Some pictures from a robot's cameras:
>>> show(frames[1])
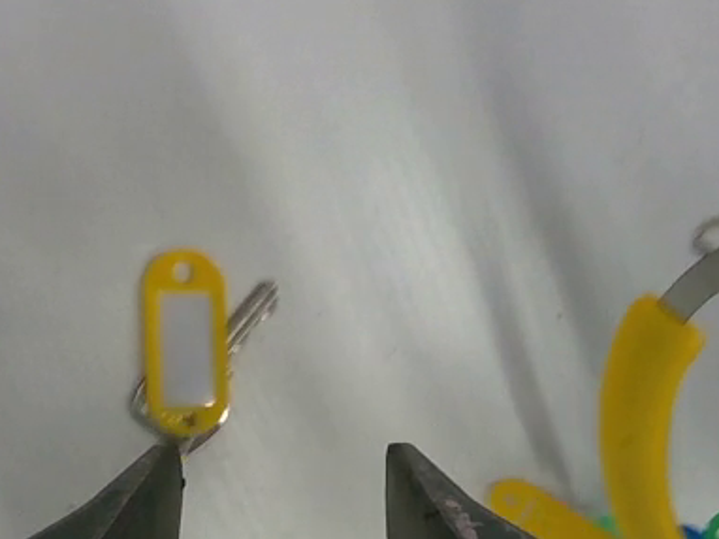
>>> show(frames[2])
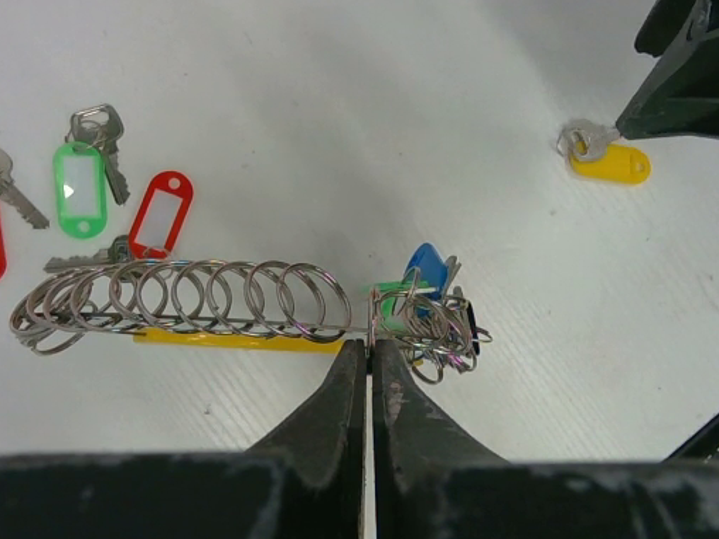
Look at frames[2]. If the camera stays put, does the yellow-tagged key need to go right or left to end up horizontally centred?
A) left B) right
A
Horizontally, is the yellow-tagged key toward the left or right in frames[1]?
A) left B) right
A
